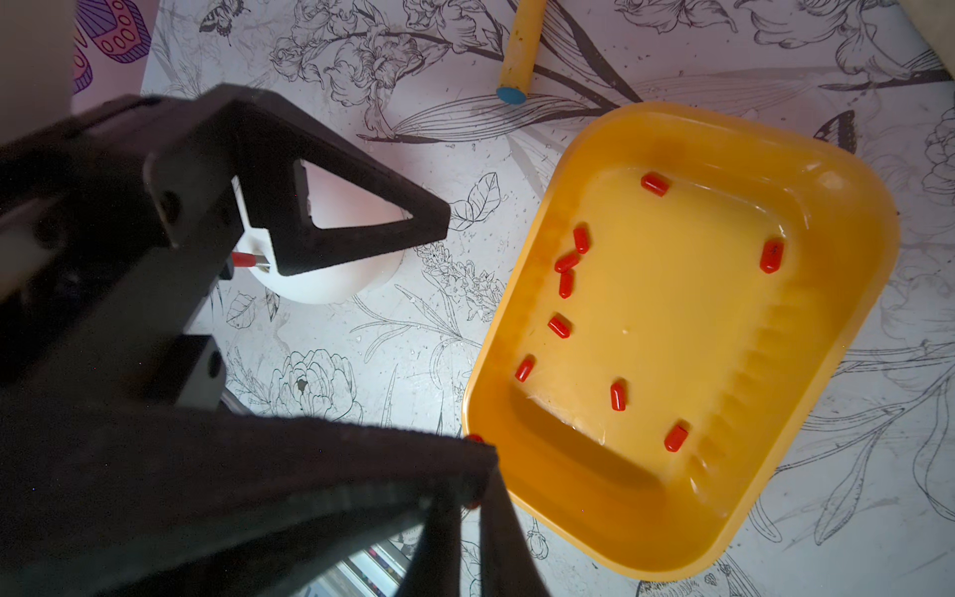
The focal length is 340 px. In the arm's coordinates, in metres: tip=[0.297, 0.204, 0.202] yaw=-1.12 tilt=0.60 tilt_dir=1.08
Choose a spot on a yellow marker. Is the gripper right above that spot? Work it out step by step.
Yellow marker: at (519, 46)
Where the gripper would land: (557, 363)
Gap right in the picture ≈ -0.026 m
Gap up in the picture ≈ 0.228 m
Picture right, in the arm's axes = (cos(yaw), sin(yaw)) = (cos(-1.12), sin(-1.12)) = (0.436, -0.900)
Picture up, in the arm's axes = (-sin(yaw), cos(yaw)) = (0.900, 0.436)
Move = gap right * picture right + gap up * picture up = -0.026 * (0.436, -0.900) + 0.228 * (0.900, 0.436) = (0.194, 0.123) m
Goal = tip + move = (0.297, 0.204) + (0.194, 0.123) = (0.491, 0.327) m
Length of the move = sqrt(0.194^2 + 0.123^2) = 0.230 m
Lined up (within 0.02 m)? 0.230 >= 0.02, so no
